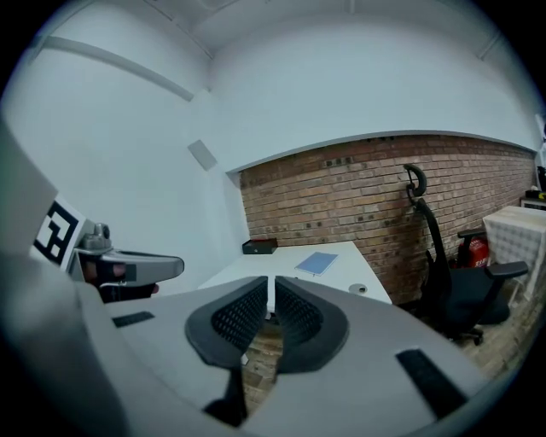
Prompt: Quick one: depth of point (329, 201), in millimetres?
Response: Depth: 846 millimetres.

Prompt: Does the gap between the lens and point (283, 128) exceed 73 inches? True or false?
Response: False.

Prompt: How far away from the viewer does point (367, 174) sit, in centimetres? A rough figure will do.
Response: I'd estimate 73 centimetres.

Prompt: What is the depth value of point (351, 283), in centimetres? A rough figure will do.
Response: Roughly 41 centimetres from the viewpoint.

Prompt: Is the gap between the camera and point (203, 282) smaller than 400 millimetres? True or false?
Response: False.

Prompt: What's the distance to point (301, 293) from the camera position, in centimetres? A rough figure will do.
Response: Around 8 centimetres.

